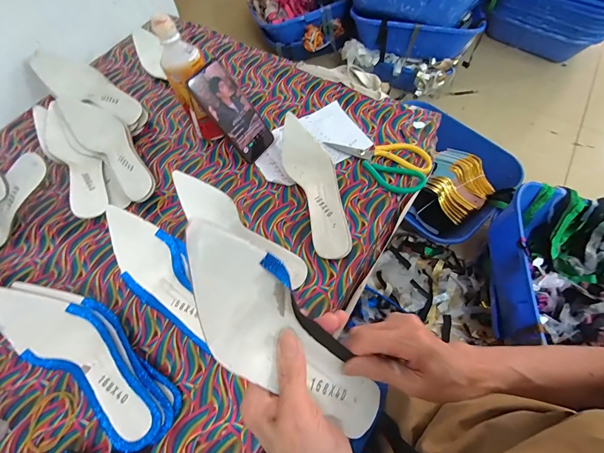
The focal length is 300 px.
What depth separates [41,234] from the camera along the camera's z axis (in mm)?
512

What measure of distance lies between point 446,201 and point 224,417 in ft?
3.498

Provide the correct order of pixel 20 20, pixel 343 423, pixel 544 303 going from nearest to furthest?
pixel 343 423 < pixel 20 20 < pixel 544 303

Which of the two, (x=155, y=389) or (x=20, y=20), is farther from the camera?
(x=20, y=20)

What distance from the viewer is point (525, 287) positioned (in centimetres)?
82.9

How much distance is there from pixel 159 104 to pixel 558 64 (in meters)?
2.274

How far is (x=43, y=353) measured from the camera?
37.6 centimetres

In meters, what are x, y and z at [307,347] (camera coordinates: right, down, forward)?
(0.005, 0.101, 0.255)

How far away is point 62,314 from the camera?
1.285ft

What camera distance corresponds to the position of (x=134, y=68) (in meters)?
0.709

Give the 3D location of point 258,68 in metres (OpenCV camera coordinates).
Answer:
(-0.098, -0.356, 0.685)

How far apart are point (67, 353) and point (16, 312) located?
7.8cm

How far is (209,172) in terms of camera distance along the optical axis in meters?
0.550

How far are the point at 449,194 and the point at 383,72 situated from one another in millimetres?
749

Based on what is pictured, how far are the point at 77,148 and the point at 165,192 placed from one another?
0.195m

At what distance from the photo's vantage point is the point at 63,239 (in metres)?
0.503

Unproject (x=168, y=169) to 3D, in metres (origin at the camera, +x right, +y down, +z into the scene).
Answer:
(-0.244, -0.103, 0.554)

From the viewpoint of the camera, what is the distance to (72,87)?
60.9 centimetres

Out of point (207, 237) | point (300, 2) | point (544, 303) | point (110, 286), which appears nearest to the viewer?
point (207, 237)

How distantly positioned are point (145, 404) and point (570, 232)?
1.370m

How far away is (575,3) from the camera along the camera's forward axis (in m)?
1.592

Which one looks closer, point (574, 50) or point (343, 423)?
point (343, 423)

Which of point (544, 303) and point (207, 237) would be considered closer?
point (207, 237)
